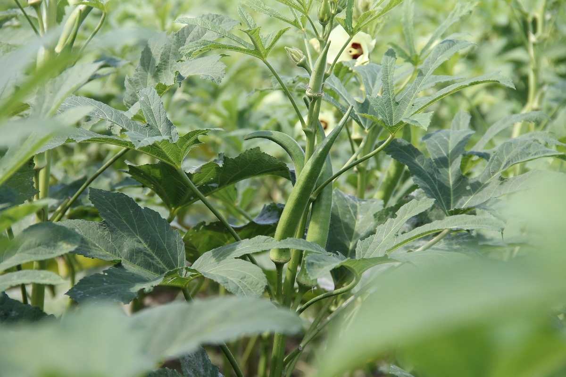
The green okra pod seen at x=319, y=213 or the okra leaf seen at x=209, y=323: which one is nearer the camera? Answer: The okra leaf
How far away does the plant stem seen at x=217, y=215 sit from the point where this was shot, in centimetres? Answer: 78.7 cm
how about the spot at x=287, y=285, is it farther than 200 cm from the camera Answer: Nope
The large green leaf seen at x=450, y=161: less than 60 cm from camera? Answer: Nope
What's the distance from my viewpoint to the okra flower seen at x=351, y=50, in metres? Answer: 0.977 m
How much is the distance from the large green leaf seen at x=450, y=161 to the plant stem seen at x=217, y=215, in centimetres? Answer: 27.4 cm
